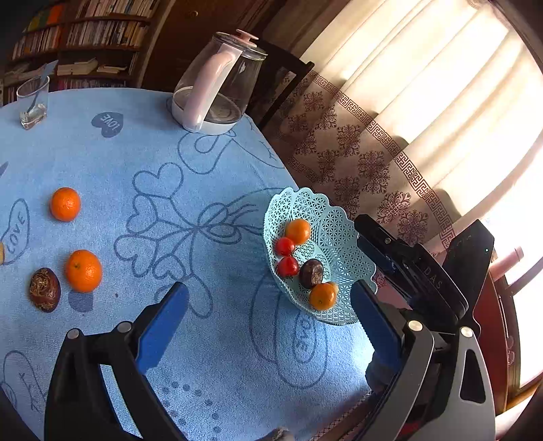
<question>Tell me the distance from the viewpoint to the spot at (407, 207).</question>
<answer>565 mm.</answer>
<question>What depth does the camera see the spot at (278, 341) at?</question>
<answer>219 mm.</answer>
<question>Who's farther from the camera here, the spot at (299, 285) or the spot at (270, 122)?</question>
<answer>The spot at (270, 122).</answer>
<question>how far between the spot at (278, 341) and the spot at (299, 285)</question>
<answer>91 mm.</answer>
<question>Let me know whether the spot at (373, 259) is farther from the camera than 100 mm. True or false?</question>
<answer>True.</answer>
<question>How much further away from here is the spot at (282, 126) than the spot at (417, 342)?</question>
<answer>1027 mm.</answer>
<question>how far between the spot at (417, 342) and the spot at (407, 207)</question>
<answer>647 mm.</answer>
